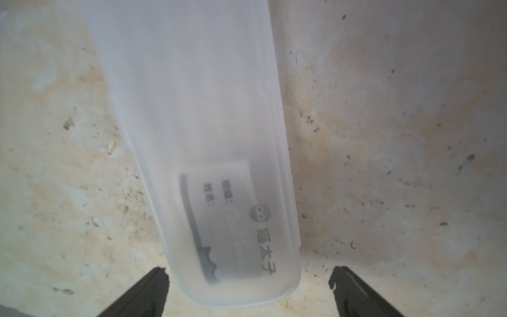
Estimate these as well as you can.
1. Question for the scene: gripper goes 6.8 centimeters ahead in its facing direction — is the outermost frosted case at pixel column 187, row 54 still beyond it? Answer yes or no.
no
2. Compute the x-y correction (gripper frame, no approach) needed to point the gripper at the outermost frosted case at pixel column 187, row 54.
3.2 centimeters to the left and 9.5 centimeters up
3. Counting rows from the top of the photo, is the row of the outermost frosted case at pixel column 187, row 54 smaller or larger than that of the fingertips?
smaller
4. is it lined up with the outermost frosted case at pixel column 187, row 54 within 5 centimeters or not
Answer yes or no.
no
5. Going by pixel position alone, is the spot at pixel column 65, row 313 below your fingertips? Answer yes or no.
yes
